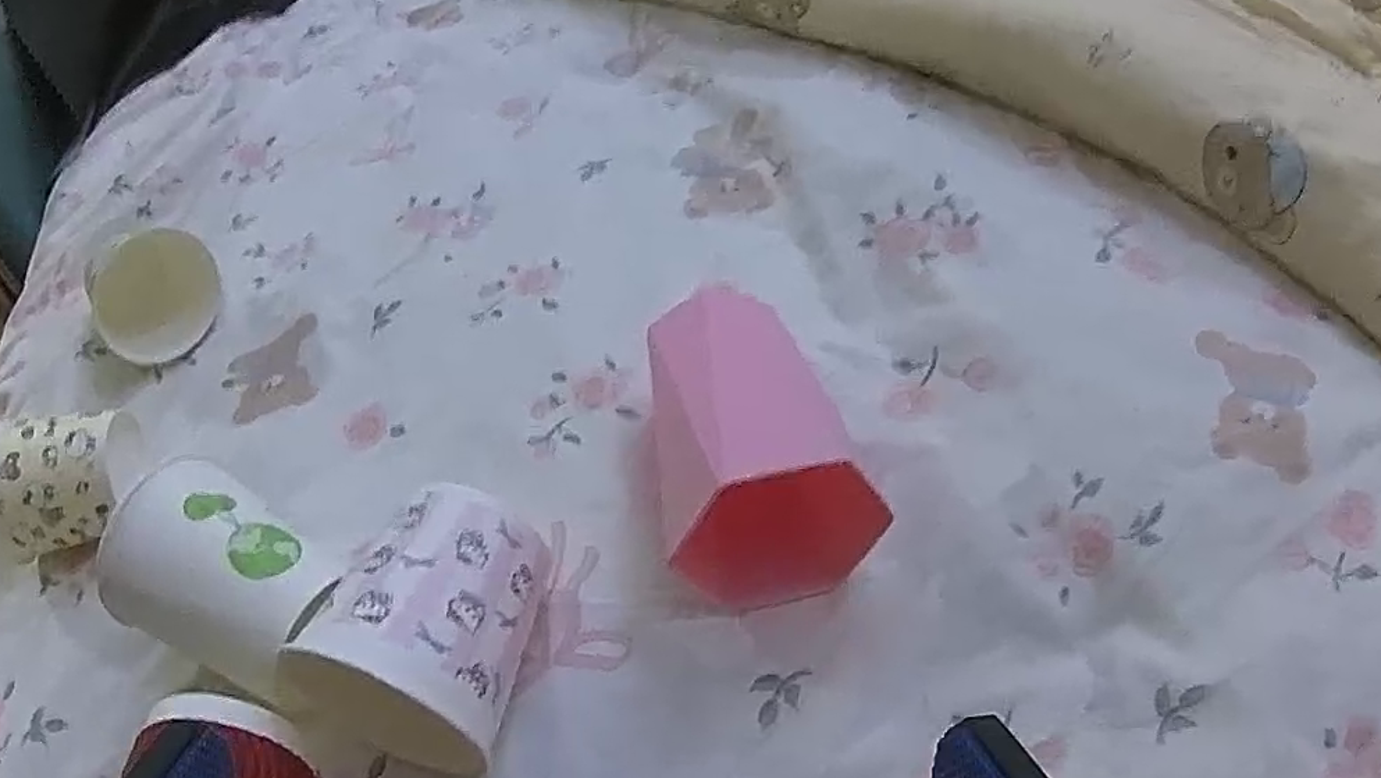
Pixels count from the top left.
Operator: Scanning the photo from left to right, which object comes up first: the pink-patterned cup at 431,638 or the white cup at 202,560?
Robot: the white cup
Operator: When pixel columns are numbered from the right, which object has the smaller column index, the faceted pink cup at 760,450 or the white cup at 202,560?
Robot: the faceted pink cup
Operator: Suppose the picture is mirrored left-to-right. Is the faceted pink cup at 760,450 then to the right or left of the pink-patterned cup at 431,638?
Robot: left
